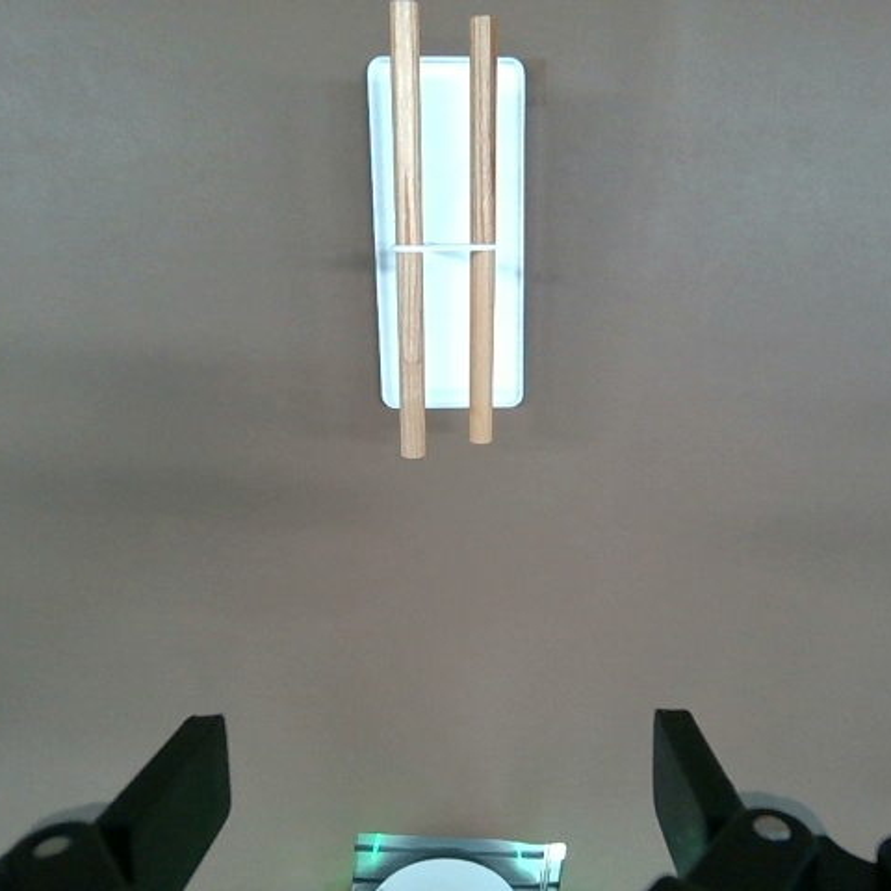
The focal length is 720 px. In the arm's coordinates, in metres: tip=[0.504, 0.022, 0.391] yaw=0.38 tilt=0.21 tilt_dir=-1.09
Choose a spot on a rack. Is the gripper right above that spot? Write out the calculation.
Rack: at (450, 223)
Spot straight below the gripper: (464, 391)
Gap right in the picture ≈ -0.007 m
Gap up in the picture ≈ 0.116 m
Picture right, in the arm's axes = (cos(yaw), sin(yaw)) = (cos(0.38), sin(0.38)) = (0.929, 0.371)
Picture up, in the arm's axes = (-sin(yaw), cos(yaw)) = (-0.371, 0.929)
Move = gap right * picture right + gap up * picture up = -0.007 * (0.929, 0.371) + 0.116 * (-0.371, 0.929) = (-0.050, 0.105) m
Target = tip + move = (0.504, 0.022) + (-0.050, 0.105) = (0.454, 0.127) m
Distance to move = sqrt((-0.050)^2 + 0.105^2) = 0.116 m
Lined up (within 0.02 m)? 0.116 >= 0.02, so no
